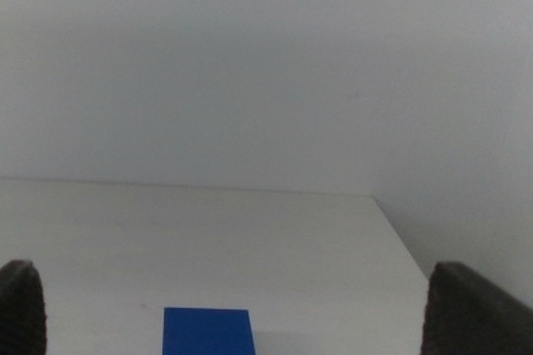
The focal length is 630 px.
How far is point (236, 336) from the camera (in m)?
0.350
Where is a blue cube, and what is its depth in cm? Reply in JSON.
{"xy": [207, 334], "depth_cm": 35.0}
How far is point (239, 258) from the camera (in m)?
0.533
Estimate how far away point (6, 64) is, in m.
0.632
